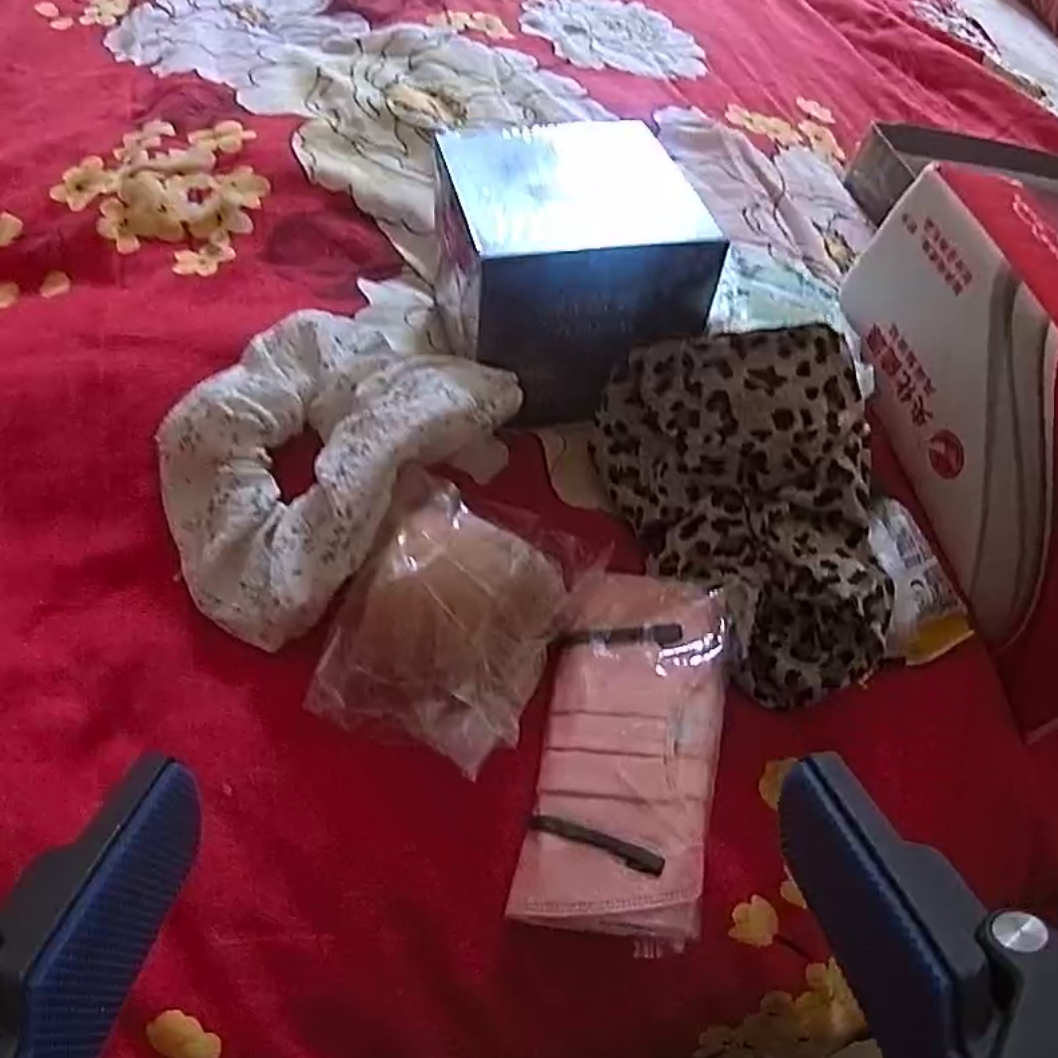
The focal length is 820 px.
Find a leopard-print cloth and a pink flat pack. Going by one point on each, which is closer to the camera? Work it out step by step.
Leopard-print cloth: at (750, 473), depth ≈ 21.9 cm
Pink flat pack: at (617, 767), depth ≈ 18.8 cm
Comparison: 18.8 < 21.9
Closer to the camera: pink flat pack
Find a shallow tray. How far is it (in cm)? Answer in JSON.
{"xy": [971, 154], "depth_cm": 36.8}
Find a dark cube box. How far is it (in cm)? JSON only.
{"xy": [584, 274], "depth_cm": 21.9}
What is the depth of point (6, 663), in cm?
19.2
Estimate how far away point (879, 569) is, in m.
0.204
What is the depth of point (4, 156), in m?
0.280
